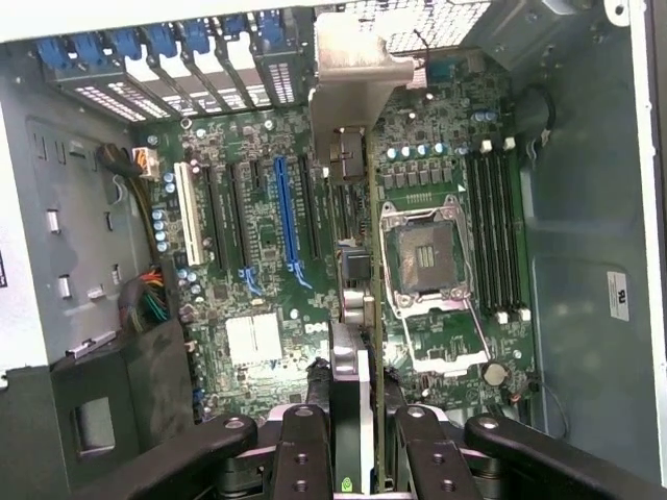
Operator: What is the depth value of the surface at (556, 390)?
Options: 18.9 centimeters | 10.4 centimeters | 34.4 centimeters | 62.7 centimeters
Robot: 34.4 centimeters
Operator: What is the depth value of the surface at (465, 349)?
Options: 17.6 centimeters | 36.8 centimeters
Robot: 36.8 centimeters
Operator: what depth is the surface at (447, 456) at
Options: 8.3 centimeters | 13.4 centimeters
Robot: 8.3 centimeters
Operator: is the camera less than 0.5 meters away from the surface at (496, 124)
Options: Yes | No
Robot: Yes
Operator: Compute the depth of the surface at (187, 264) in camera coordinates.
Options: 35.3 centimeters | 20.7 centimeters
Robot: 35.3 centimeters
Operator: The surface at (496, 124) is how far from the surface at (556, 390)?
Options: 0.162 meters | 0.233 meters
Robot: 0.233 meters
